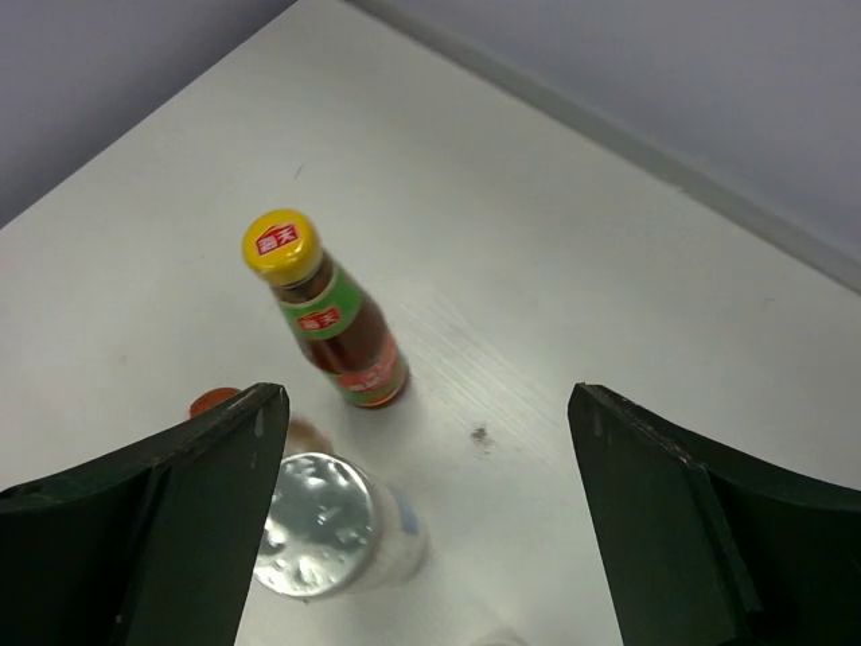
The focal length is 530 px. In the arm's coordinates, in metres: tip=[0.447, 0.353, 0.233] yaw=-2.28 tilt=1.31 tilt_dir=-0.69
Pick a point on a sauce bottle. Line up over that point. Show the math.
Sauce bottle: at (337, 322)
Going straight down, the gripper lands at: (469, 502)
Error right in the picture ≈ -0.057 m
Error up in the picture ≈ 0.071 m
Picture right, in the arm's axes = (cos(yaw), sin(yaw)) = (cos(-2.28), sin(-2.28)) = (-0.651, -0.759)
Picture up, in the arm's axes = (-sin(yaw), cos(yaw)) = (0.759, -0.651)
Move = error right × picture right + error up × picture up = -0.057 × (-0.651, -0.759) + 0.071 × (0.759, -0.651) = (0.091, -0.003) m
New position = tip + move = (0.447, 0.353) + (0.091, -0.003) = (0.538, 0.350) m
Distance to move = √(0.091² + (-0.003)²) = 0.091 m
Lined up before moving (within 0.02 m)? 0.091 ≥ 0.02, so no
